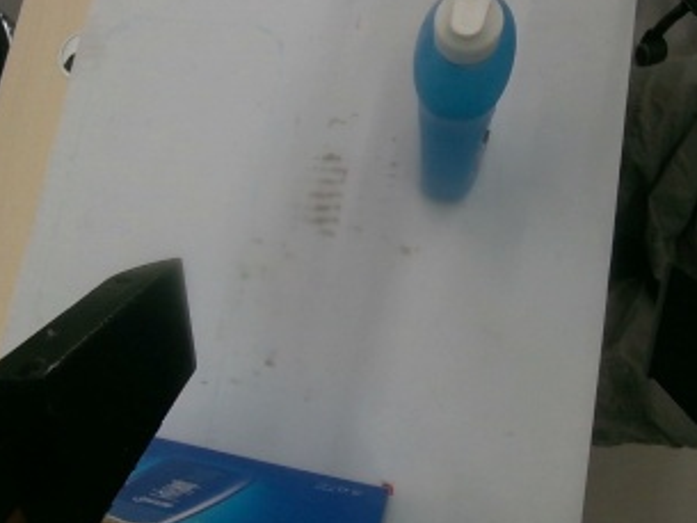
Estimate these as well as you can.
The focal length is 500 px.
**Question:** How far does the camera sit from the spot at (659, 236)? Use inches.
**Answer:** ~19.6 inches

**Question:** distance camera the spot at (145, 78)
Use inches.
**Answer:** ~18.6 inches

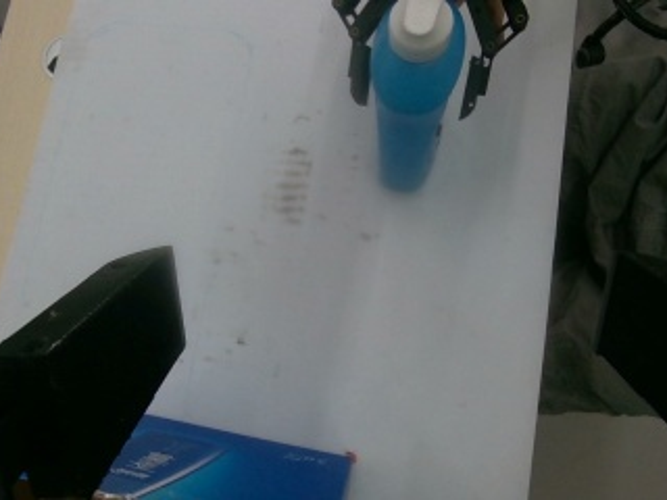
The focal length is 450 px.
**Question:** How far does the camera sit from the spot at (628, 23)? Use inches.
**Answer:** ~45.5 inches

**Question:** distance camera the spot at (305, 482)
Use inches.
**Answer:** ~12.4 inches

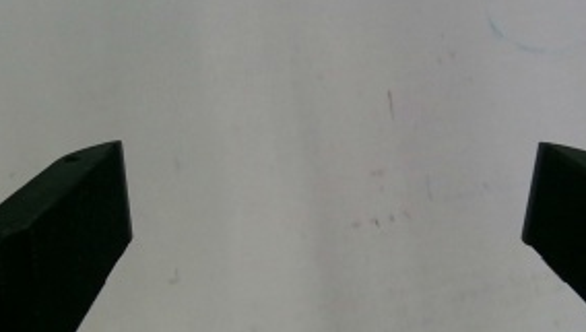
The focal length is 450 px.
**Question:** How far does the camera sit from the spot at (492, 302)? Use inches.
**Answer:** ~10.3 inches

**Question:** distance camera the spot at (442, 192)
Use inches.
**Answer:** ~10.1 inches

